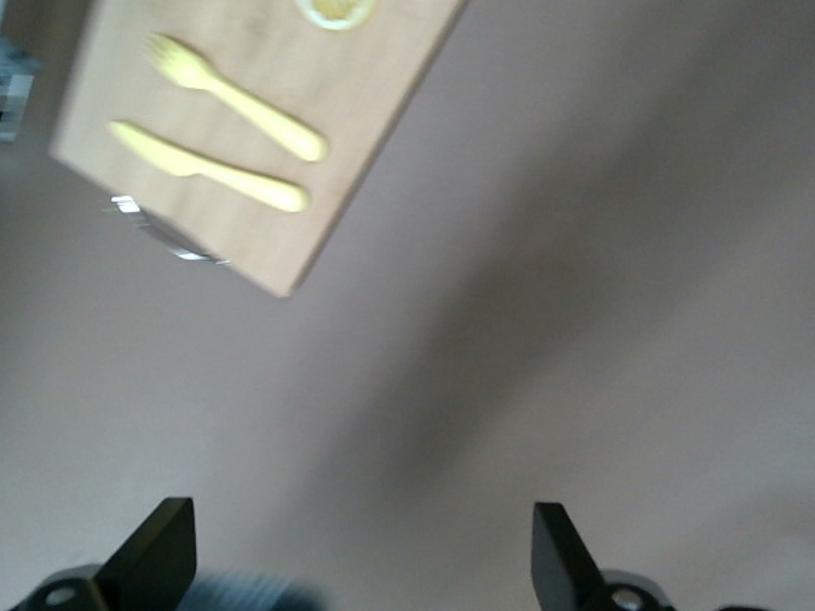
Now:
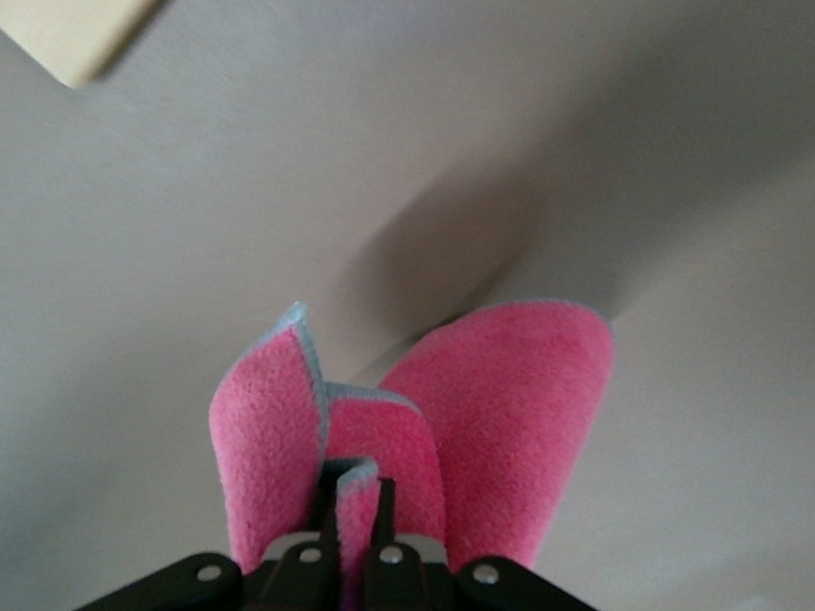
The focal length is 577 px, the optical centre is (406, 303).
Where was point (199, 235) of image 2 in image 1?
[354, 353]
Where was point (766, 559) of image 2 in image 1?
[774, 504]
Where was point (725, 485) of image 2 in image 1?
[717, 453]
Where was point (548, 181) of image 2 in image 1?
[531, 290]
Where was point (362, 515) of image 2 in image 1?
on the gripper
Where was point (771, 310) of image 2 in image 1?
[696, 335]
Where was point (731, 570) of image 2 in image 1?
[750, 515]
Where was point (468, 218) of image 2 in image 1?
[493, 318]
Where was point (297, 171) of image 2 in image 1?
[397, 312]
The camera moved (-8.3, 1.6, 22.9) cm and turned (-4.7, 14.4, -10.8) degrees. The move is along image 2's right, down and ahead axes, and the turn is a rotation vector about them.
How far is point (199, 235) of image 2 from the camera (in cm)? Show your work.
Match in image 1: (354, 353)
Lens distortion: small
Without the rotation = (354, 353) rotated by (4.7, -14.4, 10.8) degrees = (198, 282)
Shift in y = 282 - 235 = 47 px
Pixels from centre = 282 - 303 = -21 px
Depth = (focal length * move down - pixels from centre * move ahead) / shift = (577 * 1.6 - (-21) * 22.9) / 47 = (923.2 - (-480.9)) / 47 = 1404.1 / 47 = 29.9 cm
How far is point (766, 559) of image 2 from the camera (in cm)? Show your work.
Match in image 1: (774, 504)
Lens distortion: small
Without the rotation = (774, 504) rotated by (4.7, -14.4, 10.8) degrees = (556, 478)
Shift in x = 556 - 766 = -210 px
Pixels from centre = 556 - 406 = 150 px
Depth = (focal length * move right - pixels from centre * move ahead) / shift = (577 * (-8.3) - 150 * 22.9) / (-210) = (-4789.1 - 3435) / (-210) = -8224.1 / (-210) = 39.2 cm
